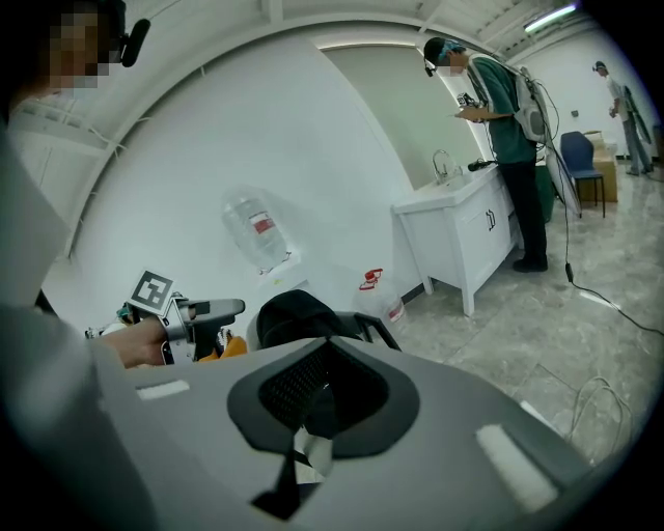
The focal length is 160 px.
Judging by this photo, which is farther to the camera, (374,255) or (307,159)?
(374,255)

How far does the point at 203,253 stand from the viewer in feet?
3.087

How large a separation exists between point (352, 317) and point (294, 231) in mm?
688

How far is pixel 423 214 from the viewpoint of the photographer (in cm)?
85.0

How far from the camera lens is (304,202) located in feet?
3.236

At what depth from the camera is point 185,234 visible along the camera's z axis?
0.888m

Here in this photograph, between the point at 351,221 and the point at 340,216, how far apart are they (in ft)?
0.265

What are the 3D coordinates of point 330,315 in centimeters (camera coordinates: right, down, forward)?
(0.2, 17.4, 49.4)

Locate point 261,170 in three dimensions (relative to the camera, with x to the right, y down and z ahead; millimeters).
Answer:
(-444, -600, 897)

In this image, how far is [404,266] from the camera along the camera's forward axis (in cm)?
118.9

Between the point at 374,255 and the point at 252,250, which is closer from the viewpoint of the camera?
the point at 252,250

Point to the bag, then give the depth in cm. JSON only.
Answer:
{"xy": [296, 311], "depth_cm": 48.6}

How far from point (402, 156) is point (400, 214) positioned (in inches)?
22.82

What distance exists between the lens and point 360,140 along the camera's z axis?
94.5cm

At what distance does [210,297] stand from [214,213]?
24.51 inches

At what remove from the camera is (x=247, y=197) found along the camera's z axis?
776mm

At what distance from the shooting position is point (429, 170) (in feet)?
3.916
